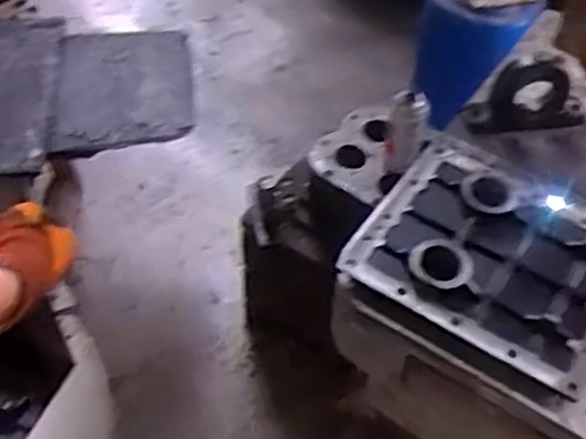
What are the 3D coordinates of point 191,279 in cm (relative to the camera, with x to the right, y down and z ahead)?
(-21.0, 12.4, 157.4)

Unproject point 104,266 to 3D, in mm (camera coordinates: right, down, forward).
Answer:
(-400, 100, 1618)

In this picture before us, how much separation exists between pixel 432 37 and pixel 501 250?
37.63 inches

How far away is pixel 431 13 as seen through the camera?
1.586m

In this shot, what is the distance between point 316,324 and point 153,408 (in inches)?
13.36

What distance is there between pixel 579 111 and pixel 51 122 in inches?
31.79

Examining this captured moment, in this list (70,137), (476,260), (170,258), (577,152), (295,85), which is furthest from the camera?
(295,85)

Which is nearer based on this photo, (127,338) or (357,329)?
(357,329)

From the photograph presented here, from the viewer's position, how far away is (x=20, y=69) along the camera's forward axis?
1.294 metres

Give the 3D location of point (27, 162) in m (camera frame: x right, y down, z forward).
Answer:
(-0.405, -0.087, 1.166)

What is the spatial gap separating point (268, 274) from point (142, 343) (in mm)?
277

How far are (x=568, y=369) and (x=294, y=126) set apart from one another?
1.275 meters

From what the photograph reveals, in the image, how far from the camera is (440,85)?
1614 millimetres

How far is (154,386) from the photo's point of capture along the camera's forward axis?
4.516ft

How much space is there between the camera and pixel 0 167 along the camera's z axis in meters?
1.149

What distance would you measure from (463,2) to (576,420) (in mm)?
1075

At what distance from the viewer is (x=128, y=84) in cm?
132.9

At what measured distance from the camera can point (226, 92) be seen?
1.917m

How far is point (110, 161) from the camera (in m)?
1.676

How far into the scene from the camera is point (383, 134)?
127.9 centimetres

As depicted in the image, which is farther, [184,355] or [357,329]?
[184,355]

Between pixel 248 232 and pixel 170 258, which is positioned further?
pixel 170 258

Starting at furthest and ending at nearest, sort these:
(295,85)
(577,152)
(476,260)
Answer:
(295,85), (577,152), (476,260)
